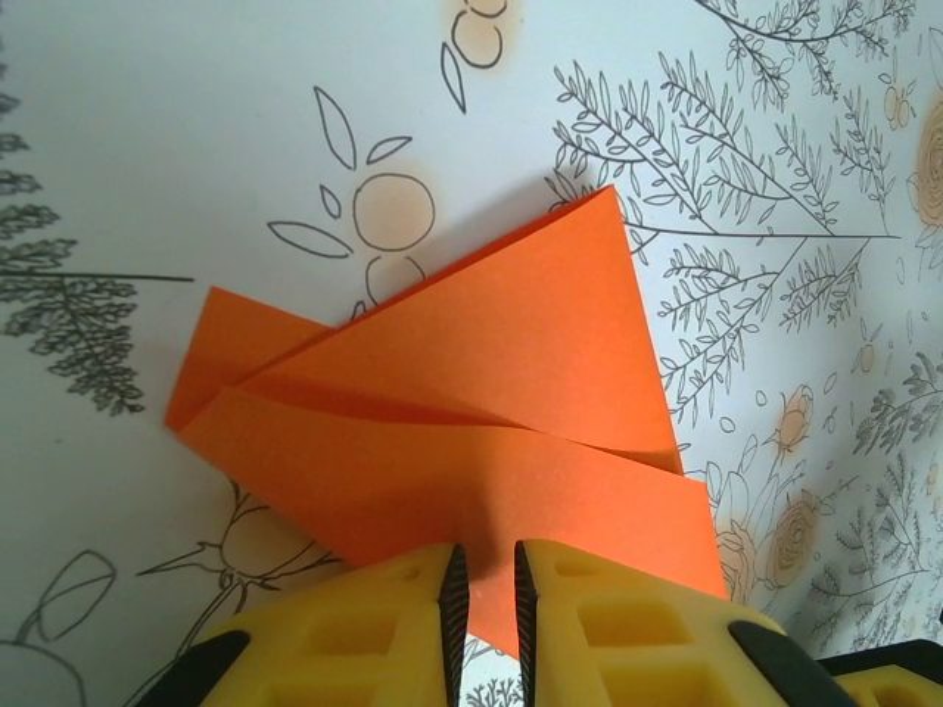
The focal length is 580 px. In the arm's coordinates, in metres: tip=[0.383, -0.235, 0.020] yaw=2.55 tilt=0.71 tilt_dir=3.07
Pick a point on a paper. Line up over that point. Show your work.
Paper: pixel (486, 368)
Spot straight below the gripper: (477, 558)
Offset right in the image ~ 0.001 m
Offset up in the image ~ 0.032 m
Image right, in the arm's axes = (cos(yaw), sin(yaw)) = (cos(2.55), sin(2.55)) = (-0.830, 0.558)
Image up, in the arm's axes = (-sin(yaw), cos(yaw)) = (-0.558, -0.830)
Move = offset right * image right + offset up * image up = 0.001 * (-0.830, 0.558) + 0.032 * (-0.558, -0.830) = (-0.019, -0.026) m
Goal = tip + move = (0.383, -0.235) + (-0.019, -0.026) = (0.364, -0.261) m
Distance to move = sqrt((-0.019)**2 + (-0.026)**2) = 0.032 m
Lined up before moving (within 0.02 m)? 0.032 >= 0.02, so no
